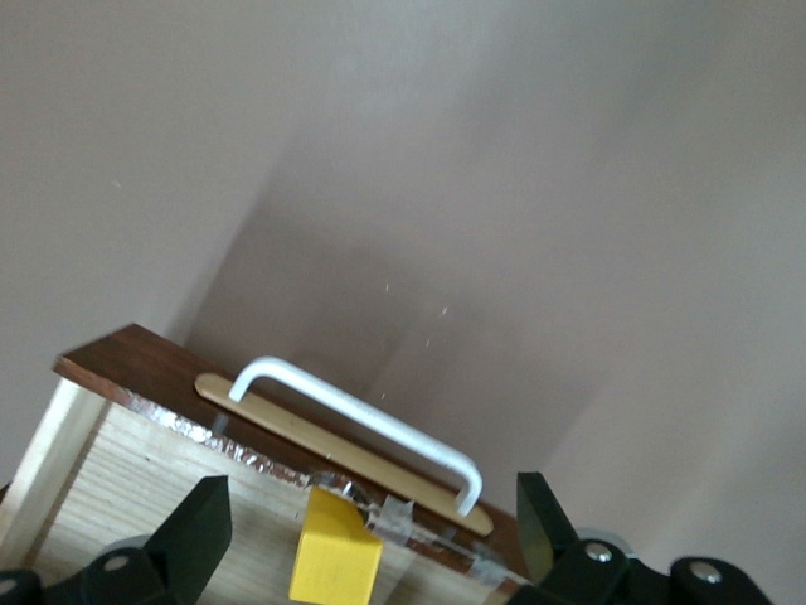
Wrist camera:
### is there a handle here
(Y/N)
Y

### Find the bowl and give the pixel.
Bowl not found

